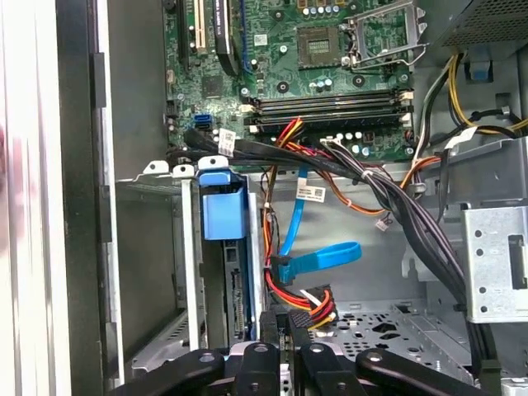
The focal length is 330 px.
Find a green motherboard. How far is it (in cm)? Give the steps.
Position in the image: (292, 44)
Endpoints: (167, 80), (410, 80)
Size in the image = 410 - 167 = 243 px
True size ≈ 24.2 cm
Depth = focal length * true size / size in the image = 330 * 24.2 / 243 = 32.9 cm
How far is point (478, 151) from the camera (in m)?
0.205
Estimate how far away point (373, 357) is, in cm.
10.8
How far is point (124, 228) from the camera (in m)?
0.225
